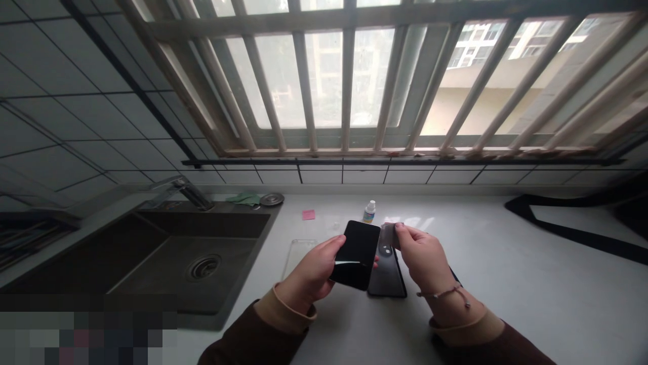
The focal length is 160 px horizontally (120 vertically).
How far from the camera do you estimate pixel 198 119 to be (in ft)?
1.482

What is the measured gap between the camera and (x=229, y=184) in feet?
2.031

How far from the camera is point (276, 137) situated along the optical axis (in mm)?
494

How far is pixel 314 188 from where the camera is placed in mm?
613

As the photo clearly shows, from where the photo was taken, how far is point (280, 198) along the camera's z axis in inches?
23.96

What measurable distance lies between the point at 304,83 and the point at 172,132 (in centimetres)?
43.1

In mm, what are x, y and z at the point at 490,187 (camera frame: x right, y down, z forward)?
(561, 19, 564)

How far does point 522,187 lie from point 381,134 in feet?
1.814

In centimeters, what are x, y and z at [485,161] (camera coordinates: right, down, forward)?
(48.6, -8.9, 50.2)

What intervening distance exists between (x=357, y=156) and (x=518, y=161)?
48.7 centimetres

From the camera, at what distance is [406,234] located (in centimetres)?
31.5

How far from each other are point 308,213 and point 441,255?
368 millimetres

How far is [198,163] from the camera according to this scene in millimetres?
555

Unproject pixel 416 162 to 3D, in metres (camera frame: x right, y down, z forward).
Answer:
(0.280, -0.088, 0.518)

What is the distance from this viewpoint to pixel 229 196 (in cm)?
61.0

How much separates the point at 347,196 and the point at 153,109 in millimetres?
659

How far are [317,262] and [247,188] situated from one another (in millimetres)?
489

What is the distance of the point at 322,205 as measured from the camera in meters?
0.568
